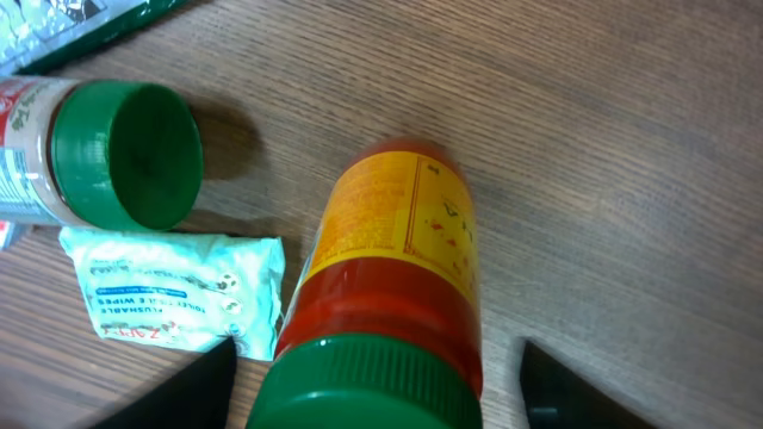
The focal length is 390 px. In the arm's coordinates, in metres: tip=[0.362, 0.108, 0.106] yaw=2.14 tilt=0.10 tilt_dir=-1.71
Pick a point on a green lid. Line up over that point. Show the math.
Green lid: pixel (355, 380)
Going straight down, the gripper lands at: (377, 355)
Error right in the picture ≈ -0.002 m
Error up in the picture ≈ 0.010 m, after correcting for the viewing angle (in raw pixels, the point is below the landing spot)
Picture right, in the arm's axes = (cos(yaw), sin(yaw)) = (cos(2.14), sin(2.14)) = (-0.539, 0.842)
Picture up, in the arm's axes = (-sin(yaw), cos(yaw)) = (-0.842, -0.539)
Move = error right × picture right + error up × picture up = -0.002 × (-0.539, 0.842) + 0.010 × (-0.842, -0.539) = (-0.007, -0.007) m
Goal = tip + move = (0.362, 0.108) + (-0.007, -0.007) = (0.355, 0.101) m
Distance to move = √((-0.007)² + (-0.007)²) = 0.010 m
Lined up already (within 0.02 m)? 0.010 < 0.02, so yes
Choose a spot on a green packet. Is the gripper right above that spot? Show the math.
Green packet: pixel (54, 30)
Going straight down, the gripper lands at: (377, 355)
Error right in the picture ≈ -0.161 m
Error up in the picture ≈ 0.083 m
Picture right, in the arm's axes = (cos(yaw), sin(yaw)) = (cos(2.14), sin(2.14)) = (-0.539, 0.842)
Picture up, in the arm's axes = (-sin(yaw), cos(yaw)) = (-0.842, -0.539)
Move = error right × picture right + error up × picture up = -0.161 × (-0.539, 0.842) + 0.083 × (-0.842, -0.539) = (0.017, -0.180) m
Goal = tip + move = (0.362, 0.108) + (0.017, -0.180) = (0.379, -0.072) m
Distance to move = √(0.017² + (-0.180)²) = 0.181 m
Lined up (within 0.02 m)? 0.181 ≥ 0.02, so no
